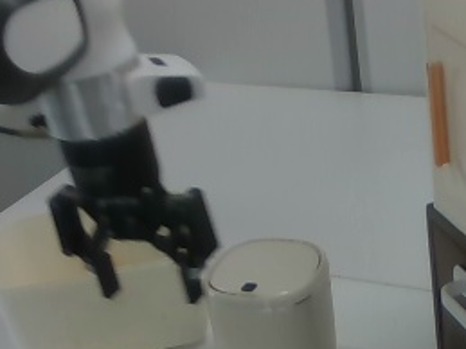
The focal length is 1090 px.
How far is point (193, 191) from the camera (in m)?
0.904
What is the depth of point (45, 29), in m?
0.755
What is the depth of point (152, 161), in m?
0.894
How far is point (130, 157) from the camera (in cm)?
87.4
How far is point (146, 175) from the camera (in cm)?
89.1
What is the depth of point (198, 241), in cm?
90.8
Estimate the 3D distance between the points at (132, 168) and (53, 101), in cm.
8.1
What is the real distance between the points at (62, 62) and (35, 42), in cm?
2.7
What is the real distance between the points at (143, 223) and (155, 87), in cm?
11.6
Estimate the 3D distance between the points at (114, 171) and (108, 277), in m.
0.139
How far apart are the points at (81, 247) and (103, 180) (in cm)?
11.0
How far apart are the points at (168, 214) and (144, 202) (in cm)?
3.4
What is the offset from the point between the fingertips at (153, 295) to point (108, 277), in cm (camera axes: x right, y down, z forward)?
-4.1, -1.6, 0.5
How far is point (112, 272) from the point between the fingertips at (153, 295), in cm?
4.6
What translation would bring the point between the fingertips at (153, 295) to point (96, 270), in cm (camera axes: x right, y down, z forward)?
-5.0, -2.2, -0.7
